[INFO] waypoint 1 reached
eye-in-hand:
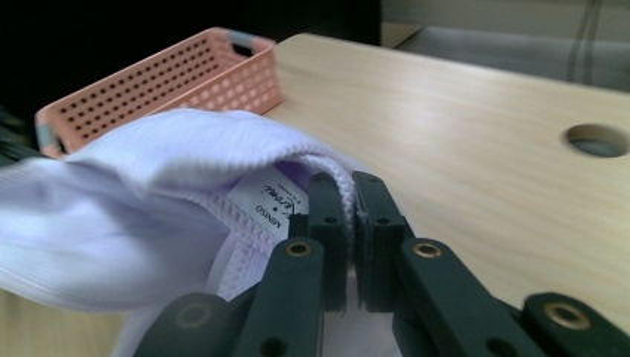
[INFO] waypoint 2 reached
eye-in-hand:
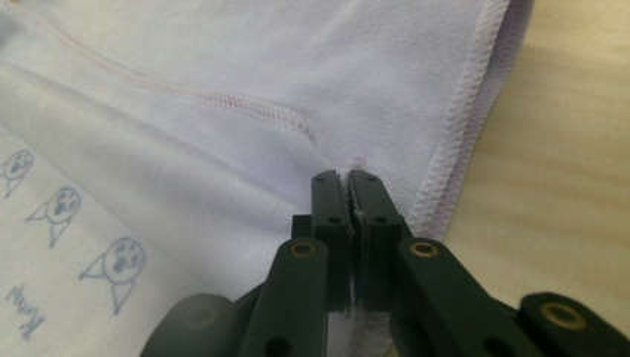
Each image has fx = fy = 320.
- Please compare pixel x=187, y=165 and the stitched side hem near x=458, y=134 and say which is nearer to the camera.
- The stitched side hem near x=458, y=134
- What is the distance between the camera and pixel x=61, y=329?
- ~12.9cm
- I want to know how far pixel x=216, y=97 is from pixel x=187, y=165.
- ~4.3cm
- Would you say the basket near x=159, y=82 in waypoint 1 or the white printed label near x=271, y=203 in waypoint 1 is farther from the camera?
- The basket
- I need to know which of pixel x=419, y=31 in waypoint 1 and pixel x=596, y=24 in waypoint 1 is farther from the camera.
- Pixel x=419, y=31 in waypoint 1
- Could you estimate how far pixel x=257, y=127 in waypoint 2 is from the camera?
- ~14.7cm
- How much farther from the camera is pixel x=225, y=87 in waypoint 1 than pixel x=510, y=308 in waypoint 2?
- 35.1cm
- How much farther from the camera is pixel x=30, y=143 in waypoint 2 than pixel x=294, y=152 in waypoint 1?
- 7.6cm
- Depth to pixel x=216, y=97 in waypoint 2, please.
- ~16.9cm
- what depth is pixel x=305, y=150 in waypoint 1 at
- ~12.3cm
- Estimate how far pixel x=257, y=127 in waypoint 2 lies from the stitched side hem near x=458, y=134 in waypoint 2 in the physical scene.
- ~8.6cm
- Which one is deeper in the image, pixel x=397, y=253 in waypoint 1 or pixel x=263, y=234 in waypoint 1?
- Pixel x=263, y=234 in waypoint 1
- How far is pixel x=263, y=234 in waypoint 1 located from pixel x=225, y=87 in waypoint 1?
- ~33.1cm
